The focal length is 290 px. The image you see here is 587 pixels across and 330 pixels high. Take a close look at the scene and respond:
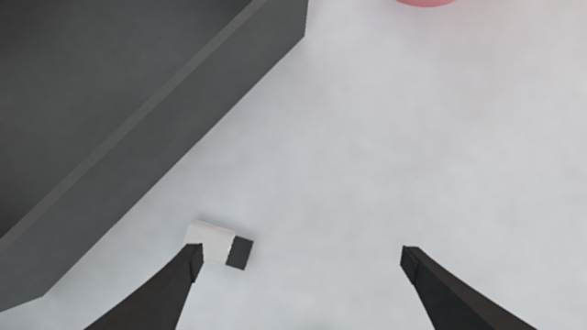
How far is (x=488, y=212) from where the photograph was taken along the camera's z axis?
0.674ft

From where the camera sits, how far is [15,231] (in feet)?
0.42

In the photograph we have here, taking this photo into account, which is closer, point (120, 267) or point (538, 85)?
point (120, 267)

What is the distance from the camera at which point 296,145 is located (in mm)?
209

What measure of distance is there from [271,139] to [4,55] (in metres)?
0.20

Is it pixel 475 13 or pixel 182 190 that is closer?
pixel 182 190

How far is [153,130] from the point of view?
15.0 cm

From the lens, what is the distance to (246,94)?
213mm

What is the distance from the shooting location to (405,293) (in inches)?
7.74

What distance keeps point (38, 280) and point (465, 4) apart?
351 millimetres

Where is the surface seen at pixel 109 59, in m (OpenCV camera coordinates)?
(-0.135, -0.078, 0.211)

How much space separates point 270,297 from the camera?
0.19 meters

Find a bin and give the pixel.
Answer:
[92,91]

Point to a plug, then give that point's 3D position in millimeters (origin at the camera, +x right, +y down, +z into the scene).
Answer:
(219, 244), at (-48, 51, 187)

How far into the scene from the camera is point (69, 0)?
216 mm

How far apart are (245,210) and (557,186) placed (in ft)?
0.74

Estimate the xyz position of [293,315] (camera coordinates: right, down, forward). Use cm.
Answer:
(0.0, 10.1, 19.3)

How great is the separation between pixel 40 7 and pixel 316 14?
20.7 cm
